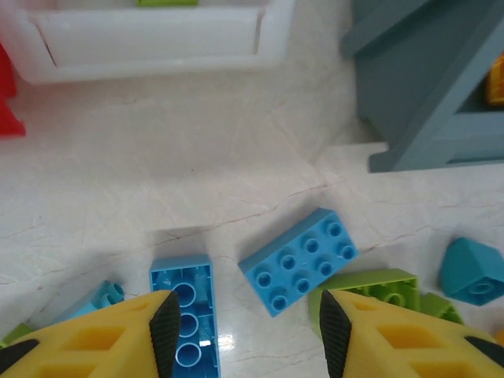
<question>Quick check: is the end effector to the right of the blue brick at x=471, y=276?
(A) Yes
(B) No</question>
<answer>B</answer>
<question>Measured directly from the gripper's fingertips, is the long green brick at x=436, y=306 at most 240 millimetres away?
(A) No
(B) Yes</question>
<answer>B</answer>
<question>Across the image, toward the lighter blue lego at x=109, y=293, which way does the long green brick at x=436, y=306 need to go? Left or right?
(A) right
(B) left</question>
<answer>B</answer>
